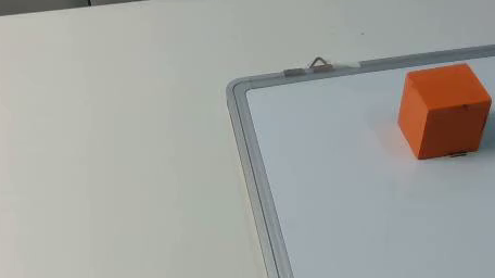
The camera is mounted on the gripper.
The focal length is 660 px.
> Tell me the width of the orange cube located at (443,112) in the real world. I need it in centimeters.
7.3 centimeters
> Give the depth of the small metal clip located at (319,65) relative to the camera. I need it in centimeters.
63.6 centimeters
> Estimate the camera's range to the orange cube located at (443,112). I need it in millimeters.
500 millimeters
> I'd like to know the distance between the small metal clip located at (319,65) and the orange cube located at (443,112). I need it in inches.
6.5 inches
